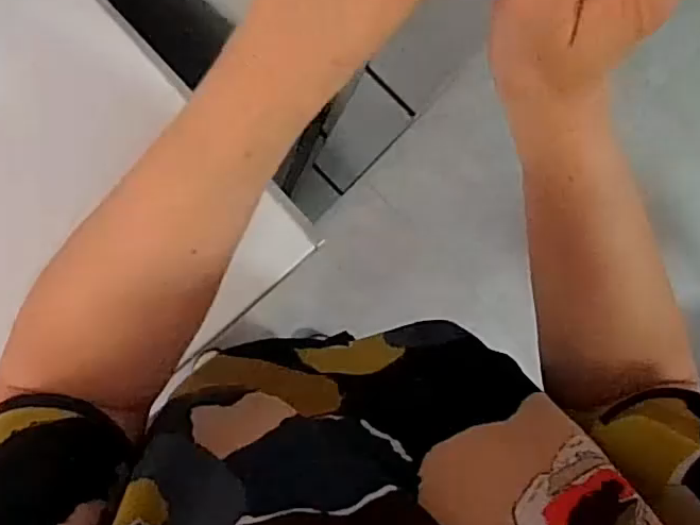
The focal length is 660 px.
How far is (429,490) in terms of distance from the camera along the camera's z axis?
24.9cm

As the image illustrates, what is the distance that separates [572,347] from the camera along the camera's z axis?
33.5 centimetres

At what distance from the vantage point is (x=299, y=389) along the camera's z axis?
40.0 centimetres

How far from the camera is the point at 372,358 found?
1.428 feet

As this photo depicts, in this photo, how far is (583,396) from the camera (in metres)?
0.339

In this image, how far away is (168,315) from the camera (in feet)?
0.951

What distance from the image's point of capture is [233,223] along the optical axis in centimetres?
27.3
